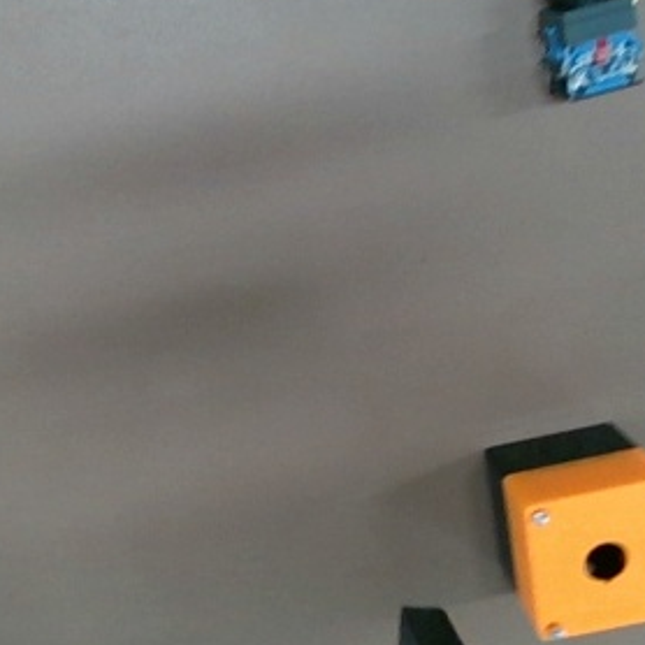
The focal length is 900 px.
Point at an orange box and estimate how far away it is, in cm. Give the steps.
Pixel: (592, 544)
Endpoints: (581, 459), (615, 629)
Apparent span = √((615 - 581)² + (629 - 459)²) = 173 px
True span ≈ 8.5 cm
Distance from the camera = focal length × true span / apparent span = 900 × 8.5 / 173 = 44.2 cm
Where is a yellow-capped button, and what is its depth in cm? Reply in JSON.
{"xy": [585, 1], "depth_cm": 38.7}
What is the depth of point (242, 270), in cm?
44.9
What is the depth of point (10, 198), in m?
0.437
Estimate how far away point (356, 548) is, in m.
0.498
